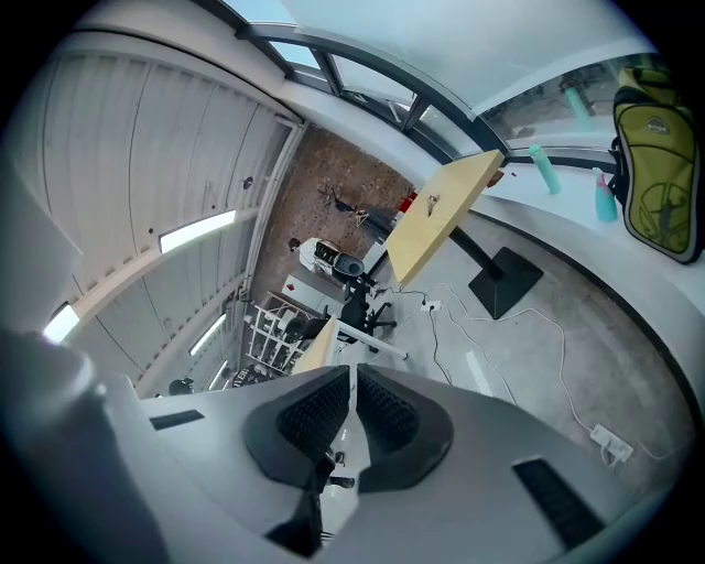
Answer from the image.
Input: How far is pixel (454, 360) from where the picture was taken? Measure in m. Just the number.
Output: 1.00
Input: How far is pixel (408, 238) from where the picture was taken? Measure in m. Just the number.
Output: 0.82
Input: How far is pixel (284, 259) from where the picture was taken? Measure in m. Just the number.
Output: 3.86
